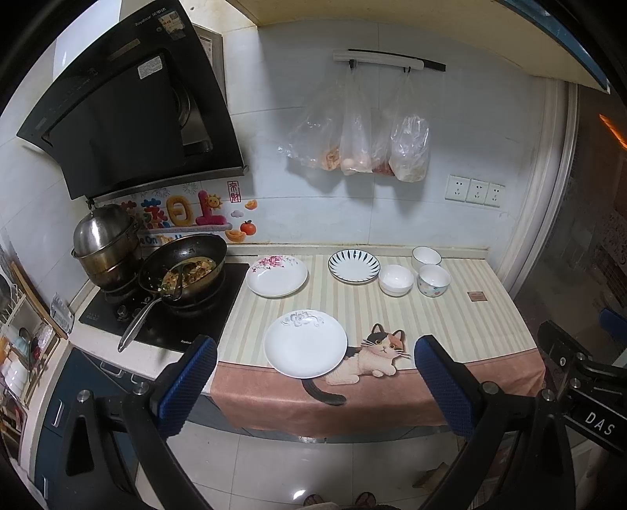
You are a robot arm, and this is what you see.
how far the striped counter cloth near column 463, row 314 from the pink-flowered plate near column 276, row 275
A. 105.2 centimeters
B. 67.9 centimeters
B.

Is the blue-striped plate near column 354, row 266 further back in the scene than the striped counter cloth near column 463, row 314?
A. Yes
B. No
A.

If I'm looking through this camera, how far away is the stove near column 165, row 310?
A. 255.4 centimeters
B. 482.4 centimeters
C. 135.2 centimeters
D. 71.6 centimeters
D.

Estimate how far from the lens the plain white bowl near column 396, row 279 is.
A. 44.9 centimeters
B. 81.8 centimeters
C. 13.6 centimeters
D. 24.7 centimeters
B.

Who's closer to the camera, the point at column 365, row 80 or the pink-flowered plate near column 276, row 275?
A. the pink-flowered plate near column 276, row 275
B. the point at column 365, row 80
B.

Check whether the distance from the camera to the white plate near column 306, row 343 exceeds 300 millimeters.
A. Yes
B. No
A.

